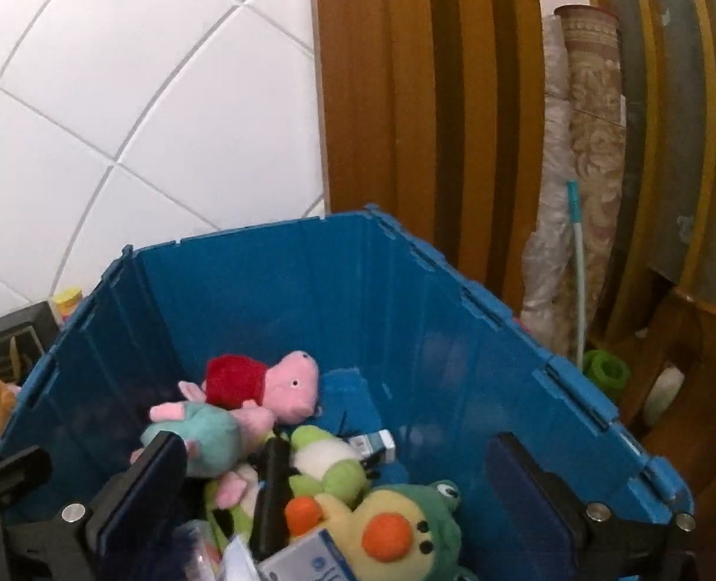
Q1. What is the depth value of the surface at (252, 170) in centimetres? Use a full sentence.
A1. Seen from the camera, the surface at (252, 170) lies at a depth of 69.6 cm.

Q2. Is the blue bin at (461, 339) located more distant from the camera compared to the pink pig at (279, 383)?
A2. nope

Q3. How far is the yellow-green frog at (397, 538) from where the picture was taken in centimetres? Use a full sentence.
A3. The yellow-green frog at (397, 538) lies at roughly 23.6 cm from the camera.

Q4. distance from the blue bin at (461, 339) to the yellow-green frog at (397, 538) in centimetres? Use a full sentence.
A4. distance from the blue bin at (461, 339) to the yellow-green frog at (397, 538) is roughly 18.0 cm

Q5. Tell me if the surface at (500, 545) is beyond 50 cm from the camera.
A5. nope

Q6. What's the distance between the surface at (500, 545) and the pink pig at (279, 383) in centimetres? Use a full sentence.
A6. As the crow flies, the surface at (500, 545) to the pink pig at (279, 383) is 38.6 cm.

